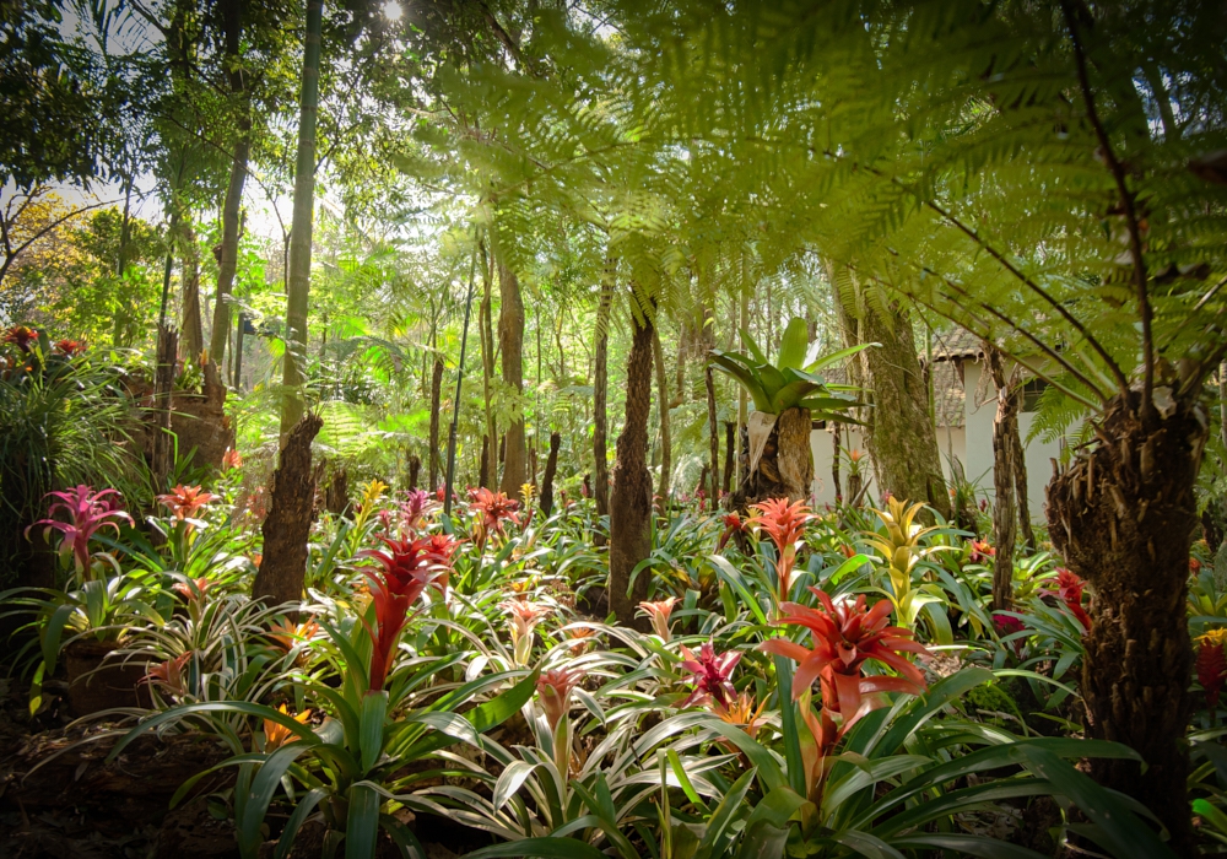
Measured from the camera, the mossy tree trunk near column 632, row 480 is 7 feet away.
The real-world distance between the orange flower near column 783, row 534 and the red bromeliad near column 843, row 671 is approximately 2 feet.
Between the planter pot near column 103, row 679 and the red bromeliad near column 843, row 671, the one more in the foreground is the red bromeliad.
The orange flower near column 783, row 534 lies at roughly 5 feet from the camera.
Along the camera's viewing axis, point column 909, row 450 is 9 feet out.
